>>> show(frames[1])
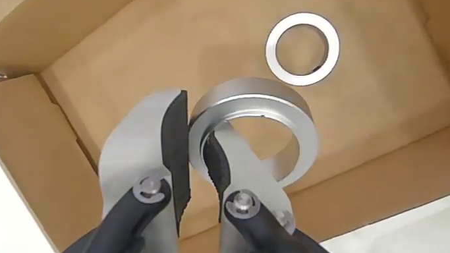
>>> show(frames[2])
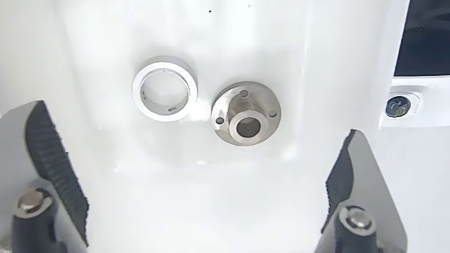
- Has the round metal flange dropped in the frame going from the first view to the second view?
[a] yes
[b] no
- a
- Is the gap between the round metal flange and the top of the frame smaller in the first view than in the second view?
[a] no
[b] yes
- b
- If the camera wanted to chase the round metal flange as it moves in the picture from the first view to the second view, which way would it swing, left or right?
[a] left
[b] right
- a
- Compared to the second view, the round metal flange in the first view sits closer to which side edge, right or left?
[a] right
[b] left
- a
